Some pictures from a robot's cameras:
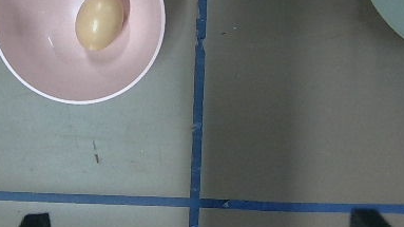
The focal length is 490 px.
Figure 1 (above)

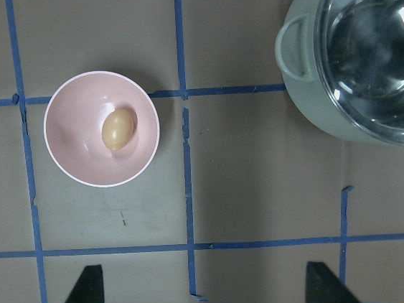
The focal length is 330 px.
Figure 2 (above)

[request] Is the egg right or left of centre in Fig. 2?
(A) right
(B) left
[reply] (B)
